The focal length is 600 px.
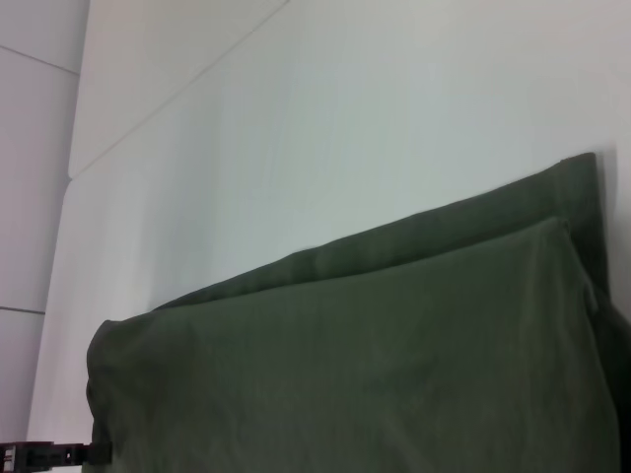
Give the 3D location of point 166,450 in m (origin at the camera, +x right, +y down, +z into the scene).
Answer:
(-0.125, 0.171, 0.484)

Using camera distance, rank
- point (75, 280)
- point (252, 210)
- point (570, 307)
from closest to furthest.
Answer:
point (570, 307)
point (252, 210)
point (75, 280)

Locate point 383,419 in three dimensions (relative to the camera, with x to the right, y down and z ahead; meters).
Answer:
(0.032, 0.095, 0.312)

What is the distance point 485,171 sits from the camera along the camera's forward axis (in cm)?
30.4

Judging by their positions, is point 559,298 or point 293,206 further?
point 293,206

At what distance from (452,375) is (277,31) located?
33.8 centimetres

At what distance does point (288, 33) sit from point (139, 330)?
0.983 ft

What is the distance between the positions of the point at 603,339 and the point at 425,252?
0.340 ft

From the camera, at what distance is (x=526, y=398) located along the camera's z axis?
0.250 m

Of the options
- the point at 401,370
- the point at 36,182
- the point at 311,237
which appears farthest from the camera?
the point at 36,182

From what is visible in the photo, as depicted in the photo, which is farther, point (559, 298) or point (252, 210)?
point (252, 210)

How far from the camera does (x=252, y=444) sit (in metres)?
0.401

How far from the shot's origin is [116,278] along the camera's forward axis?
0.683 metres

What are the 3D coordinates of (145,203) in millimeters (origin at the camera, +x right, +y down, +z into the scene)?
(-193, -38, 657)

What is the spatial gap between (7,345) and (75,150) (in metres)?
0.306

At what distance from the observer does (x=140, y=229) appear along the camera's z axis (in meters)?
0.652

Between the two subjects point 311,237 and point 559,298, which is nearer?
point 559,298

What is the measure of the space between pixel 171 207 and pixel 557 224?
42.9 cm

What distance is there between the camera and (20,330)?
89.1 cm

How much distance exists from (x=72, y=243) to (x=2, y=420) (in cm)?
27.2

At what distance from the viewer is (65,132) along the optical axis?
963 mm

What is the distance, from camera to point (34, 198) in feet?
3.038

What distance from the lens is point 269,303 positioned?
41.8 centimetres
